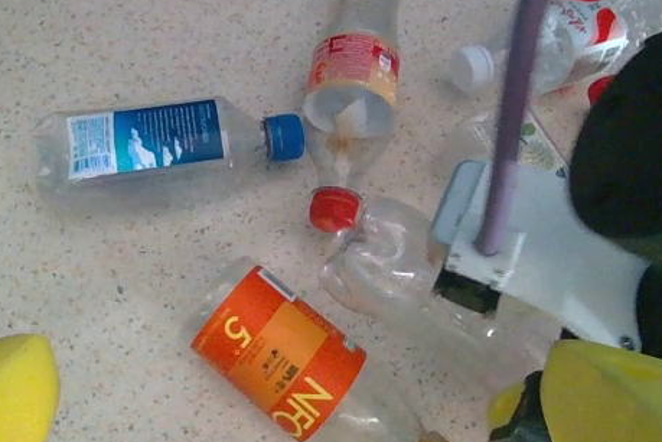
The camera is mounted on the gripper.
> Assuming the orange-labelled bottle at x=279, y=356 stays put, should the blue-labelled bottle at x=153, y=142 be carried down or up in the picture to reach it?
down
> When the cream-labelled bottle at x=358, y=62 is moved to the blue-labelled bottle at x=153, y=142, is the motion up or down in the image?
down
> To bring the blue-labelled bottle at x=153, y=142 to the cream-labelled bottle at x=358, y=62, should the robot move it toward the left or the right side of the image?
right
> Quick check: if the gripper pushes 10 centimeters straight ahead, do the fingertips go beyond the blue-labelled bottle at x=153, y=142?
No
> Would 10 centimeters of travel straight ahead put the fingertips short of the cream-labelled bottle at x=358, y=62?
Yes
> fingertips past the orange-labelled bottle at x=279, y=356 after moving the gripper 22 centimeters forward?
Yes
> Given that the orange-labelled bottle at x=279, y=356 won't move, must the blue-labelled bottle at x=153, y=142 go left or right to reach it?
right
